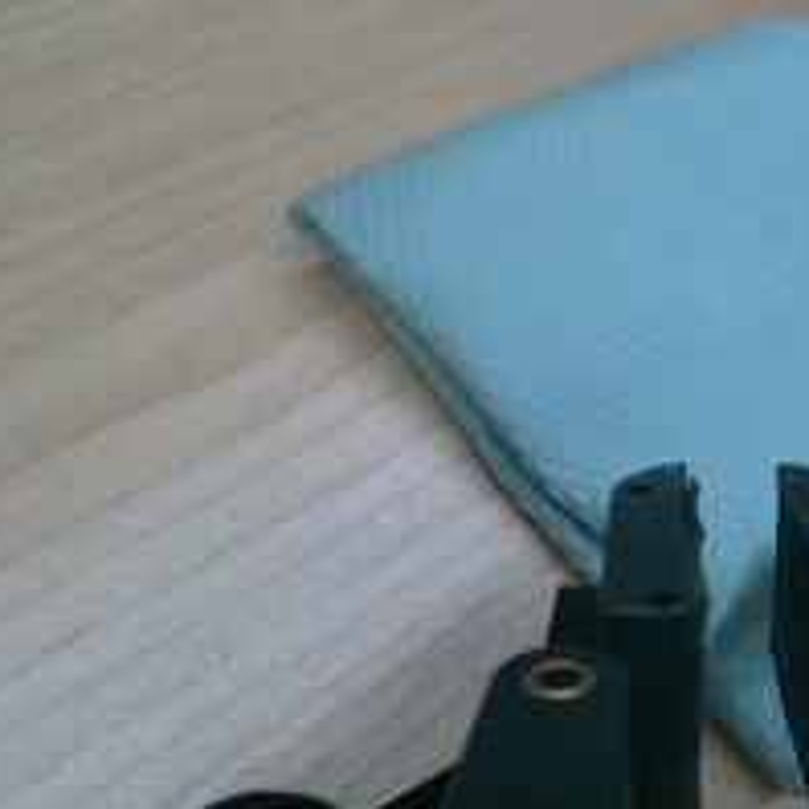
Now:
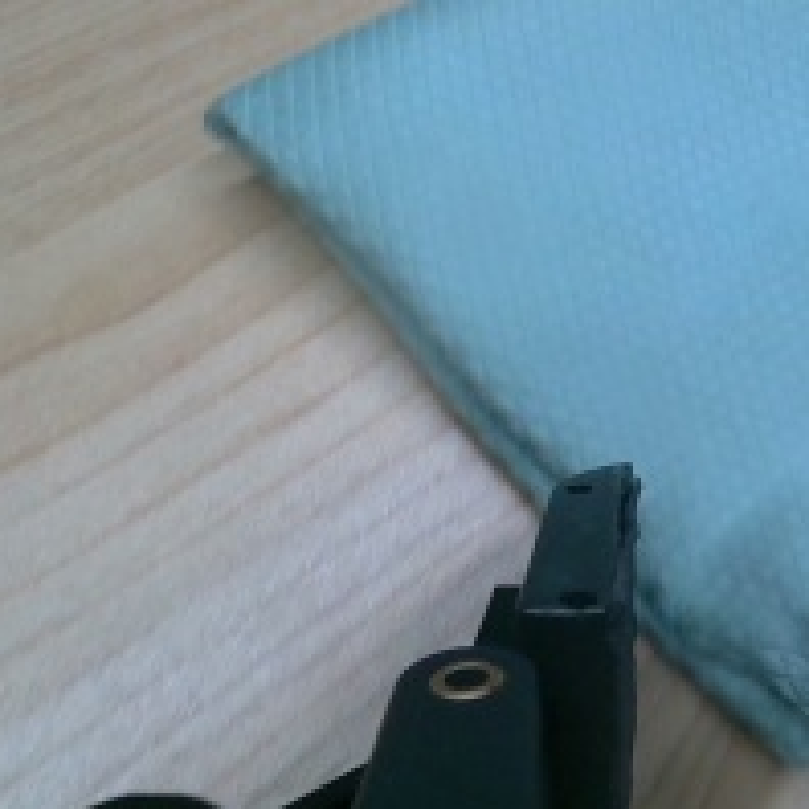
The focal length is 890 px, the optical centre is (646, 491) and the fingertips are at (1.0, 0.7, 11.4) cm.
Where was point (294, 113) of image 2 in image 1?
[370, 214]
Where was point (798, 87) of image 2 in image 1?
[799, 208]
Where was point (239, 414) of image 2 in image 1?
[306, 473]
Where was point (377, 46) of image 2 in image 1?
[443, 160]
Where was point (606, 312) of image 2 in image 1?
[630, 398]
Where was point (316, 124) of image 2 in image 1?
[390, 224]
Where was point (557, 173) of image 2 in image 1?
[589, 276]
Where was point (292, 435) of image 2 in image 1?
[353, 493]
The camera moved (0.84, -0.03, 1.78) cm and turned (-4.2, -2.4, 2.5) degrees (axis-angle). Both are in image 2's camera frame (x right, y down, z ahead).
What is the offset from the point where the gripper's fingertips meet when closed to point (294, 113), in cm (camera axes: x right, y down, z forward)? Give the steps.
In image 1: (370, 214)
Lens distortion: small
Corrected for the turn = (370, 214) rotated by (4.2, 2.4, -2.5) degrees = (391, 156)
Shift in x = 391 − 294 = 97 px
Pixels from centre = 391 − 646 = -255 px
Depth = (focal length × move right − pixels from centre × move ahead) / shift = (890 × 0.84 − (-255) × 1.78) / 97 = (747.6 − (-453.9)) / 97 = 1201.5 / 97 = 12.4 cm
Right of the camera = (x − centre x) × depth / focal length = (294 − 646) × 12.4 / 890 = -4.9 cm
Down from the camera = (y − centre y) × depth / focal length = (113 − 491) × 12.4 / 890 = -5.3 cm
Offset = (right, down, depth) − fingertips = (-4.9, -5.3, 12.4) − (1.0, 0.7, 11.4) = (-5.9, -6.0, 1.0) cm
Would closing now pinch that exact spot? no
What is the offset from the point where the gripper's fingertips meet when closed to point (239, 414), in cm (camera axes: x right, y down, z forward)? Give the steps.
In image 1: (306, 473)
Lens distortion: small
Corrected for the turn = (306, 473) rotated by (4.2, 2.4, -2.5) degrees = (345, 422)
Shift in x = 345 − 239 = 106 px
Pixels from centre = 345 − 646 = -301 px
Depth = (focal length × move right − pixels from centre × move ahead) / shift = (890 × 0.84 − (-301) × 1.78) / 106 = (747.6 − (-535.78)) / 106 = 1283.38 / 106 = 12.1 cm
Right of the camera = (x − centre x) × depth / focal length = (239 − 646) × 12.1 / 890 = -5.5 cm
Down from the camera = (y − centre y) × depth / focal length = (414 − 491) × 12.1 / 890 = -1.0 cm
Offset = (right, down, depth) − fingertips = (-5.5, -1.0, 12.1) − (1.0, 0.7, 11.4) = (-6.5, -1.7, 0.7) cm
Would closing now pinch that exact spot? no
